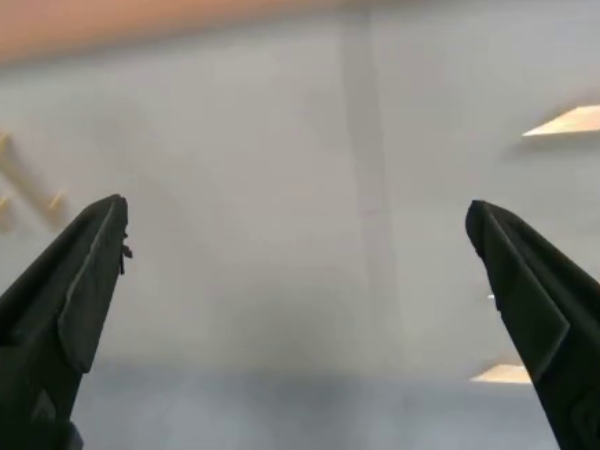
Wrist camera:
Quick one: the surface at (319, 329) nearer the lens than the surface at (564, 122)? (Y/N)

N.

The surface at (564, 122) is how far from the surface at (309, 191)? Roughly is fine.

My estimate is 9 inches.

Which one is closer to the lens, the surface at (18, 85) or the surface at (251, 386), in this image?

The surface at (18, 85) sits closer.

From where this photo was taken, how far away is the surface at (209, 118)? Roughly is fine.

Somewhere near 16 inches.

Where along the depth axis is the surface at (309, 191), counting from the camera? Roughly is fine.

Looks like 18 inches.

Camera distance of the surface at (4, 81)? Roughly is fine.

Approximately 16 inches.

